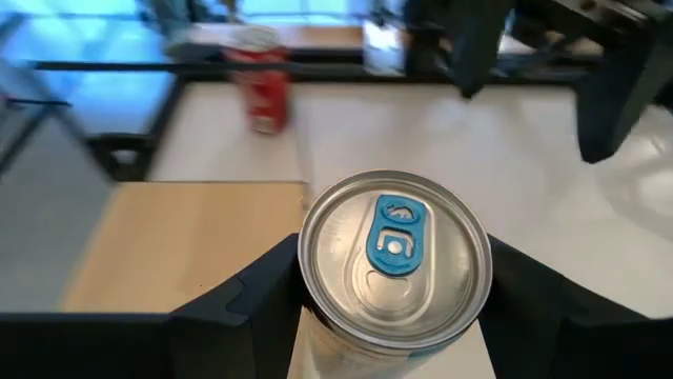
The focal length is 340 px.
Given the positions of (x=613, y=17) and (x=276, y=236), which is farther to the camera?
(x=276, y=236)

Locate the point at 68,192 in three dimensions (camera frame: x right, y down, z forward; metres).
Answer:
(-1.108, -0.007, 1.379)

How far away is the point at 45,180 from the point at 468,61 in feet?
5.975

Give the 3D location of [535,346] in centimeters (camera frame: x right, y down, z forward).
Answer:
(3.8, 3.0, 6.5)

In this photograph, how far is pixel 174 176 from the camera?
1.367 ft

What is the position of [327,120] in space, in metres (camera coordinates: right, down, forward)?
(-0.017, -0.103, 0.479)

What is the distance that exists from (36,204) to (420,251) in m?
1.740

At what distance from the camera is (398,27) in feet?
1.664

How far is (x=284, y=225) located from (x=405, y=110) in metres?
0.275

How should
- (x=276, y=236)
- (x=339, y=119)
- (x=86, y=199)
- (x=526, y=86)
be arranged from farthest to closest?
(x=86, y=199), (x=526, y=86), (x=339, y=119), (x=276, y=236)

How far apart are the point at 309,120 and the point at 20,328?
45.8cm

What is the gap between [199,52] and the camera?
56.9cm

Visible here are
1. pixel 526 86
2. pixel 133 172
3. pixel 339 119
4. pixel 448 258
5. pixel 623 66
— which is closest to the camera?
pixel 448 258

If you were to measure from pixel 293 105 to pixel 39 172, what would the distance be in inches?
61.17

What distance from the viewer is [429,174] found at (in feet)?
1.387

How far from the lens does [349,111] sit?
0.492 metres

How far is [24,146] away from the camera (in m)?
1.527

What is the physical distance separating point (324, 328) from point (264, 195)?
27.2 centimetres

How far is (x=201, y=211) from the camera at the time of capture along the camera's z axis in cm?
33.2

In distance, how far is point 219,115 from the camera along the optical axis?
1.590ft

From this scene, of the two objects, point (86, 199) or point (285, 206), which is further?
point (86, 199)

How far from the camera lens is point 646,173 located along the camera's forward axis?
43.0 cm

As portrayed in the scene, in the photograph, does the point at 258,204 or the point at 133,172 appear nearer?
the point at 258,204
